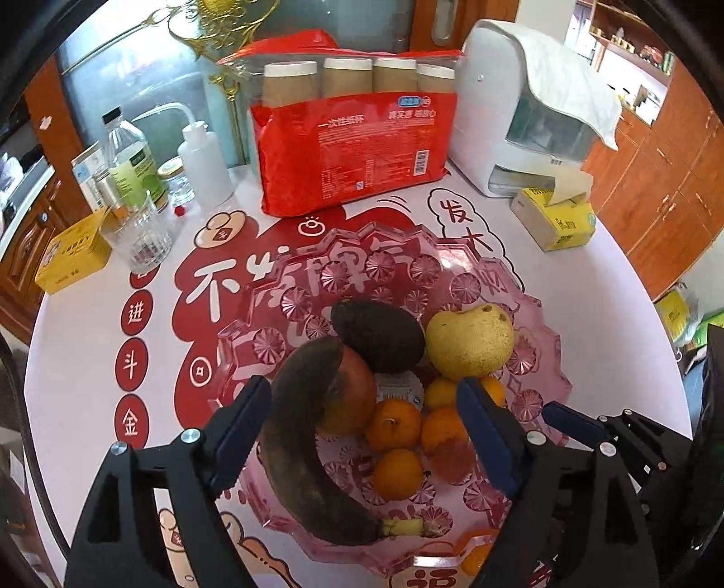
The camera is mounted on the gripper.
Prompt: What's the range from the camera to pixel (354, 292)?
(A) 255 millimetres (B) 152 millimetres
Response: A

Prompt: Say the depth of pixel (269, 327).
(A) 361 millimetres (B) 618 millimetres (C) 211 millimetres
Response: C

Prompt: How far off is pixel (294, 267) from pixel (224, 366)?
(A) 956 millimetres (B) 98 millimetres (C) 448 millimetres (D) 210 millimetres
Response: B

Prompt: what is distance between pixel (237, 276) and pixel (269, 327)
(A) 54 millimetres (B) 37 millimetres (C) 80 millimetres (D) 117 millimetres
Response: D

